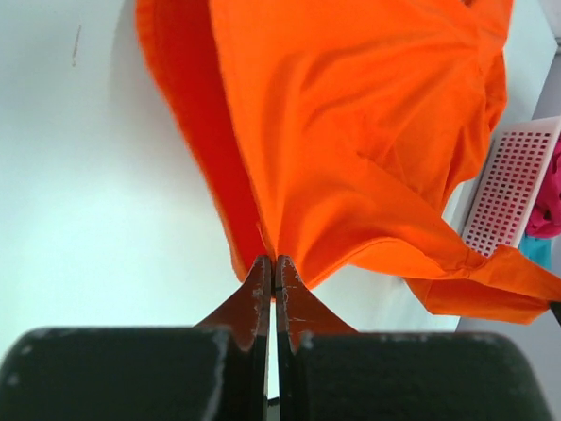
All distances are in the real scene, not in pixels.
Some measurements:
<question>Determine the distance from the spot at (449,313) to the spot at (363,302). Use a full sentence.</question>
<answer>The straight-line distance between the spot at (449,313) and the spot at (363,302) is 12.1 cm.</answer>
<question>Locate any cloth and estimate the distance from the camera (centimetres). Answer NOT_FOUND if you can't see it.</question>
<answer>(350,111), 40.9 cm</answer>
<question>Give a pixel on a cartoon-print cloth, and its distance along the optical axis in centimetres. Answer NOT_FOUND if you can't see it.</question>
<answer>NOT_FOUND</answer>
